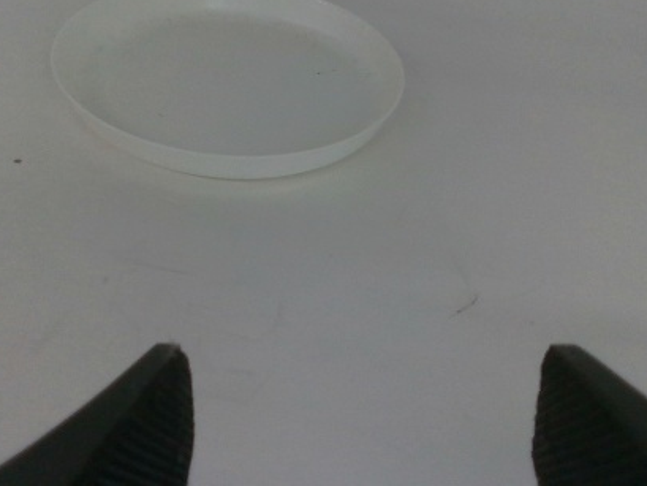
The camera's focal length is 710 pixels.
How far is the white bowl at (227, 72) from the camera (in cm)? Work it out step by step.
Real span ≈ 18.4 cm
Opposite edges: (54, 79), (404, 79)
Apparent span = 404 − 54 = 350 px
Distance from the camera = focal length × real span ÷ apparent span = 710 × 18.4 ÷ 350 = 37.3 cm
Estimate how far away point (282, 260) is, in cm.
31.0
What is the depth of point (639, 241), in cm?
35.0
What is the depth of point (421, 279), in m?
0.31
